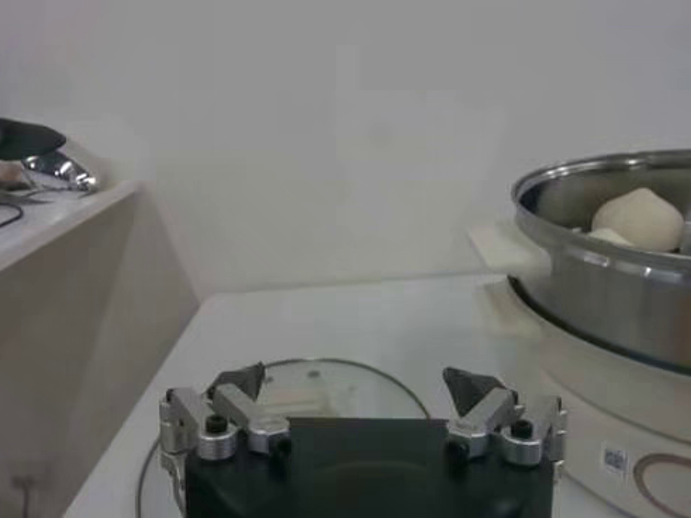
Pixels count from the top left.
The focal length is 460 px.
**Which is nearer to the camera, would you say: point 384,280 or point 362,31?
(A) point 384,280 (B) point 362,31**
B

**How far is point 279,438 from me, looking through this camera?
(A) 150 millimeters (B) 221 millimeters (C) 101 millimeters**
A

**Point 604,334 is how far from point 634,469?
(A) 23 millimeters (B) 49 millimeters (C) 104 millimeters**
C

